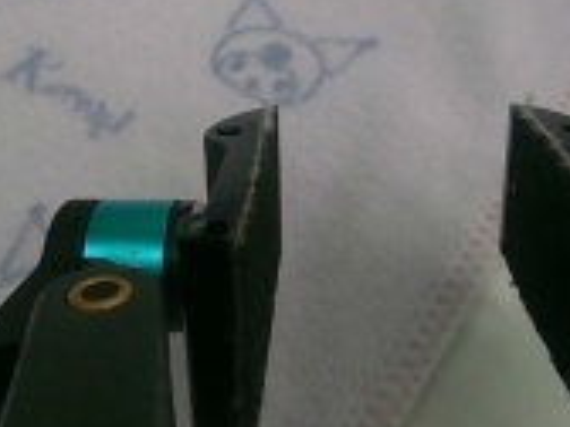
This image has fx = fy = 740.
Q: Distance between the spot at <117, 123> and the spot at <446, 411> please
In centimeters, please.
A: ~7 cm.
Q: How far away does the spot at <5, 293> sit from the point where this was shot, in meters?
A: ~0.10 m.
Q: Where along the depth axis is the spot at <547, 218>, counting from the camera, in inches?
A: ~3 in.
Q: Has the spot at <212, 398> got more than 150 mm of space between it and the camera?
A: No.
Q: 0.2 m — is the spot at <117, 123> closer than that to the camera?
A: Yes.
